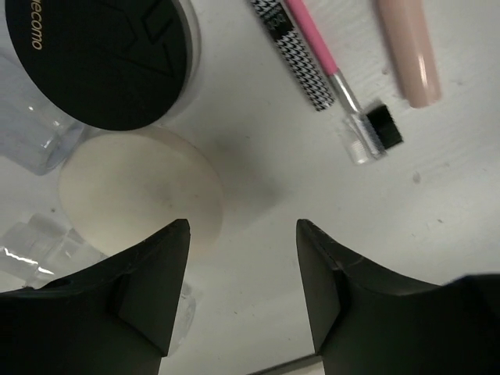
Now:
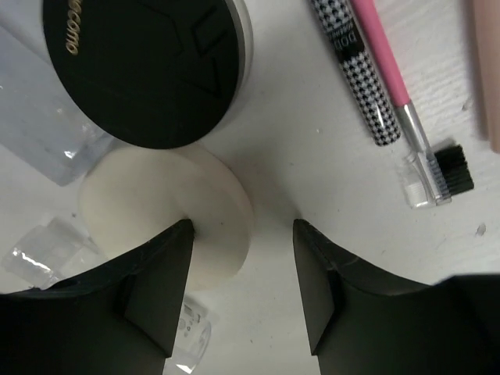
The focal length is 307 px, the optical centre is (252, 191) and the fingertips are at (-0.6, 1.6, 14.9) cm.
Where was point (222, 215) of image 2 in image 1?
[193, 189]
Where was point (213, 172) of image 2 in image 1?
[180, 150]
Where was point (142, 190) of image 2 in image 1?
[116, 174]
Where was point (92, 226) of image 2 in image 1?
[74, 217]
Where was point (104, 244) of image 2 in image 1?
[87, 234]
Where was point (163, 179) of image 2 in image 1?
[135, 162]
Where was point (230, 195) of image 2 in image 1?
[198, 170]
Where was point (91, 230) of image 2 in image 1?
[72, 221]
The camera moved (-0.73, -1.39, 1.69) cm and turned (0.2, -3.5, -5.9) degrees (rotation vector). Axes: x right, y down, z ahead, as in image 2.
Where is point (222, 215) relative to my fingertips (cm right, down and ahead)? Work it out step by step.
In image 1: (193, 189)
Lens distortion: small
With the camera's turn undone = (193, 189) rotated by (-0.2, 3.5, 5.9) degrees = (213, 185)
Shift in y = 185 − 215 = -30 px
Pixels from centre = 185 − 191 = -6 px
Depth = (focal length × move down − pixels from centre × move ahead) / shift = (307 × (-1.39) − (-6) × 1.69) / (-30) = (-426.73 − (-10.14)) / (-30) = -416.59 / (-30) = 13.9 cm
Right of the camera = (x − centre x) × depth / focal length = (222 − 252) × 13.9 / 307 = -1.4 cm
Down from the camera = (y − centre y) × depth / focal length = (215 − 191) × 13.9 / 307 = 1.1 cm
Offset = (right, down, depth) − fingertips = (-1.4, 1.1, 13.9) − (-0.6, 1.6, 14.9) = (-0.8, -0.5, -1.0) cm
Would the fingertips close on that exact spot? maybe
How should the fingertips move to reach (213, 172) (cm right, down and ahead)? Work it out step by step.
In image 1: (180, 150)
Lens distortion: small
With the camera's turn undone = (180, 150) rotated by (-0.2, 3.5, 5.9) degrees = (204, 145)
Shift in y = 145 − 172 = -27 px
Pixels from centre = 145 − 191 = -46 px
Depth = (focal length × move down − pixels from centre × move ahead) / shift = (307 × (-1.39) − (-46) × 1.69) / (-27) = (-426.73 − (-77.74)) / (-27) = -348.99 / (-27) = 12.9 cm
Right of the camera = (x − centre x) × depth / focal length = (213 − 252) × 12.9 / 307 = -1.6 cm
Down from the camera = (y − centre y) × depth / focal length = (172 − 191) × 12.9 / 307 = -0.8 cm
Offset = (right, down, depth) − fingertips = (-1.6, -0.8, 12.9) − (-0.6, 1.6, 14.9) = (-1.0, -2.4, -2.0) cm
Would the fingertips close on that exact spot? no
